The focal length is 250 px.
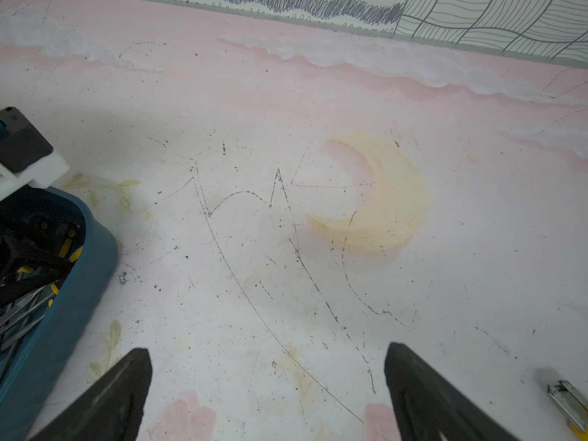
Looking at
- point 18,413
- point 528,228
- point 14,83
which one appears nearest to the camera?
point 18,413

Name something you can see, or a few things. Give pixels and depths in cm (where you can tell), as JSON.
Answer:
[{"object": "yellow utility knife", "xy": [587, 413]}, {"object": "tray", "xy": [80, 307], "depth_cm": 21.4}]

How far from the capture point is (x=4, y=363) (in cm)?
21.4

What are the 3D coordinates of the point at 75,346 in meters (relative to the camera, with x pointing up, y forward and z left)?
(-0.117, 0.229, 0.218)

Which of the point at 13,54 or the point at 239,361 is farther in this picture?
the point at 13,54

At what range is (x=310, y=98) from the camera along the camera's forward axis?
1.195 feet

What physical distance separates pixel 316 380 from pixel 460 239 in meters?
0.208

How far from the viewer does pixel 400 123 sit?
14.00 inches

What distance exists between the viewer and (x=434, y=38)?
0.442m

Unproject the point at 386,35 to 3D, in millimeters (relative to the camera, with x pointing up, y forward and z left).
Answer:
(290, 440, -152)

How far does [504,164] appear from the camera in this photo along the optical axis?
1.113 ft

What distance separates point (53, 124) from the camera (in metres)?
0.324

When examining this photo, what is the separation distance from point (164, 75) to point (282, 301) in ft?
1.187

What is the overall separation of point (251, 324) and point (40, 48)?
557 millimetres

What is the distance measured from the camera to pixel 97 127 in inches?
12.84

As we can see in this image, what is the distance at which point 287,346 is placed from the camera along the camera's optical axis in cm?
24.5

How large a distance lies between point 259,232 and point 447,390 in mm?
225

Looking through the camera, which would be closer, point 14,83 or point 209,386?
point 209,386
